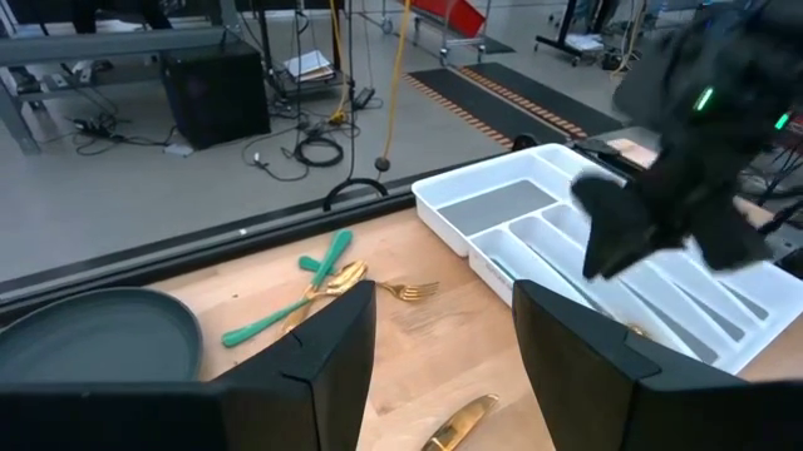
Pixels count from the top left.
Is the green handle near x=239, y=336 still farther away than 50 centimetres along the line the tool tip is pointing? Answer yes or no.
Answer:
No
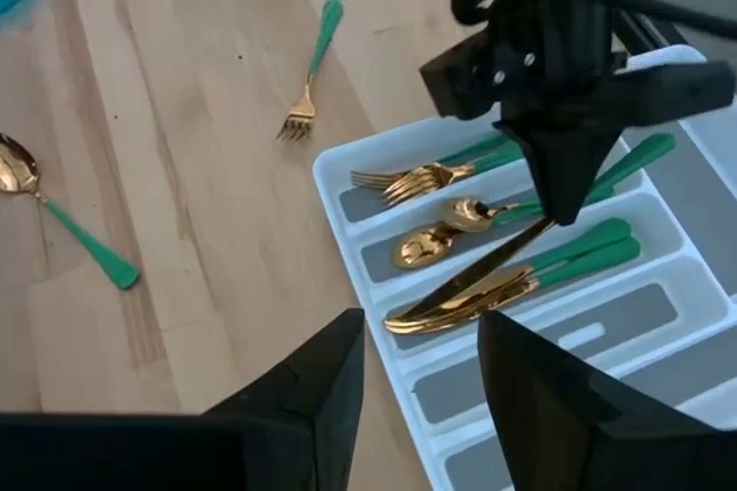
Is the smooth green handle near x=120, y=270 still farther away than 60 centimetres along the line the tool tip is pointing? Answer yes or no.
Answer:
No
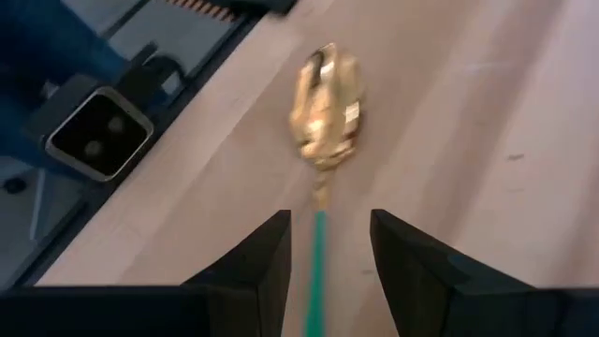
Is the spoon still farther away than 10 centimetres along the line the tool tip is pointing? Answer yes or no.
Answer:
No
